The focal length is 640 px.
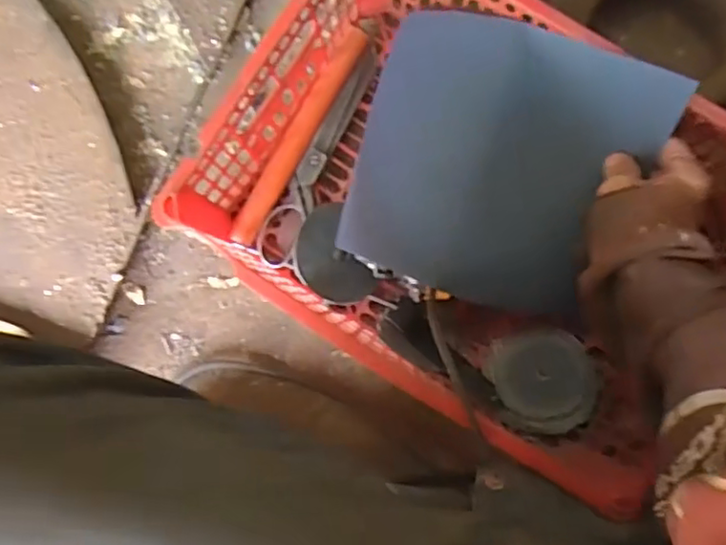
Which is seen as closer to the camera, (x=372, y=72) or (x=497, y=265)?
(x=497, y=265)

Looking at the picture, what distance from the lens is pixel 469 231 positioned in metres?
0.538

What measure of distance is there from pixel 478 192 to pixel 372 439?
25.1 cm

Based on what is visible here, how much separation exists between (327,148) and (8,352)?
0.402 m

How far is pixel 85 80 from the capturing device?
2.043ft

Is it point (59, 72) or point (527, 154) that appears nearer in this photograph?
point (527, 154)

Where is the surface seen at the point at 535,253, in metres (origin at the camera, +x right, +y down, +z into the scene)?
(0.145, -0.016, 0.534)

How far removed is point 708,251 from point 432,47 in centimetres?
27.3

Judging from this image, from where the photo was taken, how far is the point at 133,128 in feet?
2.046

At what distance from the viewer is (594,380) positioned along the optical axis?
22.38 inches

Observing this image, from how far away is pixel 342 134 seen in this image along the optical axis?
2.002 feet

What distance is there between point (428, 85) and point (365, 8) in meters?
0.126

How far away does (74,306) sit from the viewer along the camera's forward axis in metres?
0.577

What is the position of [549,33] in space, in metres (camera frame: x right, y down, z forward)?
(0.149, -0.190, 0.507)

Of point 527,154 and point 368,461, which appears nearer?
point 527,154

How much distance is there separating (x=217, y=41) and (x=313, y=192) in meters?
0.180

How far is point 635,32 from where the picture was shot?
65.4cm

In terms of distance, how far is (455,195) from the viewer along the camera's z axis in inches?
21.15

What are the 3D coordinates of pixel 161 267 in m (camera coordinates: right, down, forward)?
(-0.194, -0.005, 0.613)

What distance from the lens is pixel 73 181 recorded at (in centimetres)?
60.3

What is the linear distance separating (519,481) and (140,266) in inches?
15.38
